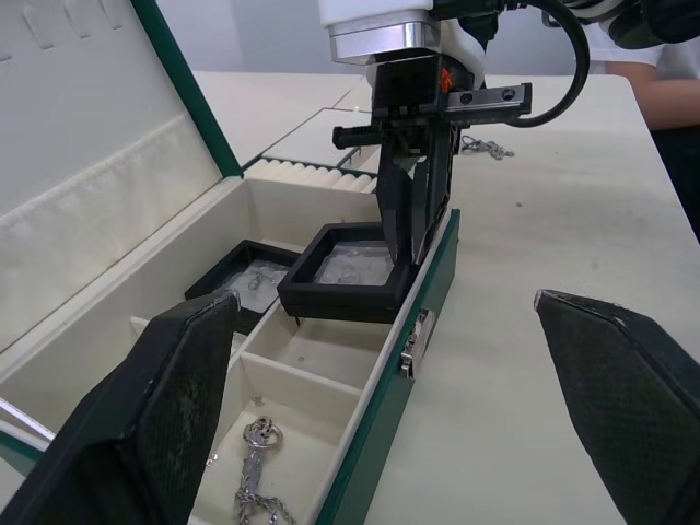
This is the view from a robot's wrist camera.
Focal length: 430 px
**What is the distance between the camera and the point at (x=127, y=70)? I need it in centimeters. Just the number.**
27.5

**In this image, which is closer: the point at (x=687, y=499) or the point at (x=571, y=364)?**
point at (x=687, y=499)

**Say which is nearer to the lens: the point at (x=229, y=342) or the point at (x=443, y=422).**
point at (x=229, y=342)

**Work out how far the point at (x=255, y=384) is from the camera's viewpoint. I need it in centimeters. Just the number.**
23.0

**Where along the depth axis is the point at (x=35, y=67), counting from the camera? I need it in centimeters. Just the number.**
22.9

